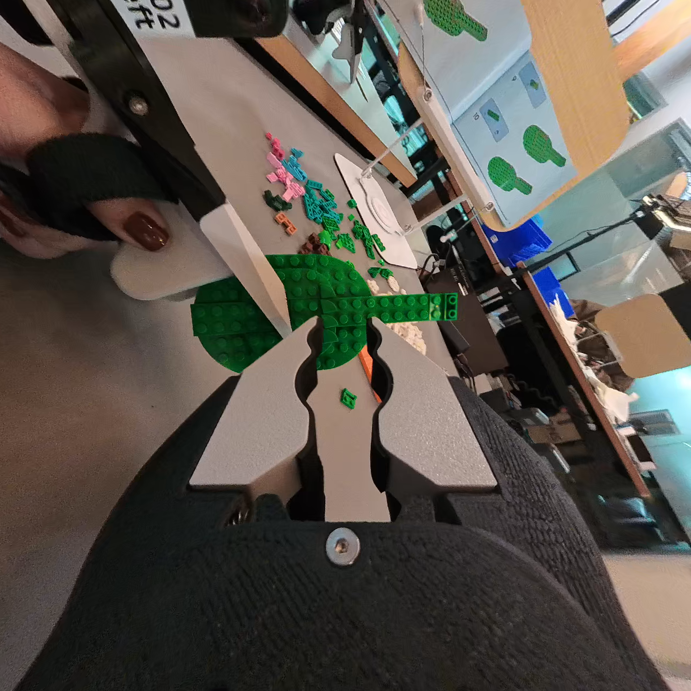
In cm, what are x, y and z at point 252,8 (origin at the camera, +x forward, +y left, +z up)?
(13.8, 4.4, 16.0)

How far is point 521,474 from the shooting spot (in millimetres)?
65

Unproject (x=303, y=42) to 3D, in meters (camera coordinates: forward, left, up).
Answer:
(0.478, 0.070, 0.500)

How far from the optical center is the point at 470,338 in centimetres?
63.4

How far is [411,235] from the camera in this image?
0.685 meters

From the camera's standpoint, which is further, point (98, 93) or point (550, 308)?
point (550, 308)

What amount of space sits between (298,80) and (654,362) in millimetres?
1701

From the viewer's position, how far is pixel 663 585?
276.0cm

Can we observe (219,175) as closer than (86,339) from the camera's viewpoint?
No

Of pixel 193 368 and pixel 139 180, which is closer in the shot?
pixel 139 180

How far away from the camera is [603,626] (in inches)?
1.74

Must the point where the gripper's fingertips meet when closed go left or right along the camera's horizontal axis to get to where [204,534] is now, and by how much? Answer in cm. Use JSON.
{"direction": "left", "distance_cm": 2.6}

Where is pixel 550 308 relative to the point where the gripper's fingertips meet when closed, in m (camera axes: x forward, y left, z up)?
(1.498, -1.170, 0.197)

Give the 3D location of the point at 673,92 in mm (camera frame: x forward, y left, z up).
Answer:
(2707, -3060, 2361)

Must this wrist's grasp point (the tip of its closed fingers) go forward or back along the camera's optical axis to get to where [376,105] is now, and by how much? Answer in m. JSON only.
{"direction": "forward", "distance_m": 0.605}

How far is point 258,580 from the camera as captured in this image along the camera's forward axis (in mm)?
46

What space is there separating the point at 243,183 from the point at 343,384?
228 millimetres

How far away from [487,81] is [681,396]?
3860mm

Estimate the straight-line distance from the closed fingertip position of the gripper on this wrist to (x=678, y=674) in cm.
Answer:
499.5

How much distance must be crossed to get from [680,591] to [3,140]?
4.765m

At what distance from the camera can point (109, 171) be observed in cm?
10.0

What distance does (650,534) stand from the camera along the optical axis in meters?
2.858

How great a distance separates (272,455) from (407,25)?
0.548m

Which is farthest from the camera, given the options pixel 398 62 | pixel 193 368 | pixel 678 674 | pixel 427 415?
pixel 678 674

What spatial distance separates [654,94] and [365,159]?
13.488ft

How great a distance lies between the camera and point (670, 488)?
276.4cm

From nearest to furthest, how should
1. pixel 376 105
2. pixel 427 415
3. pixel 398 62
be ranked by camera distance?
1. pixel 427 415
2. pixel 398 62
3. pixel 376 105
